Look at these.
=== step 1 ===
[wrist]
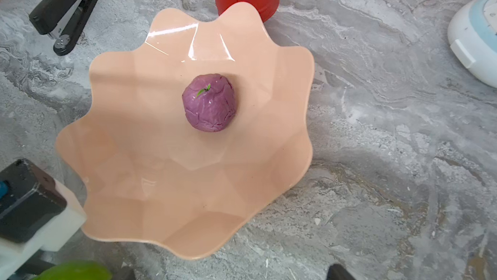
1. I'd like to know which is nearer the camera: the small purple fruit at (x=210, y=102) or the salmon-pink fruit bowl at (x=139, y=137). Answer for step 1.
The small purple fruit.
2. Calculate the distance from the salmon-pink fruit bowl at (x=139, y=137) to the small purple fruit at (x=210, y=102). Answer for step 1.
0.107 metres.
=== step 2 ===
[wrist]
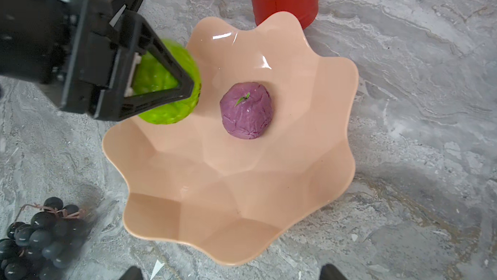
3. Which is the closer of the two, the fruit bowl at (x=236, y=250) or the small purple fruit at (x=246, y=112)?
The fruit bowl.
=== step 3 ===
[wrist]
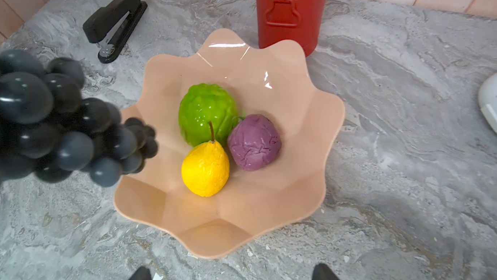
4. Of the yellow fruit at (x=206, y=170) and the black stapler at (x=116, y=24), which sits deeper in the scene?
The black stapler.
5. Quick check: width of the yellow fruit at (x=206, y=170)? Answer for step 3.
0.053 metres.
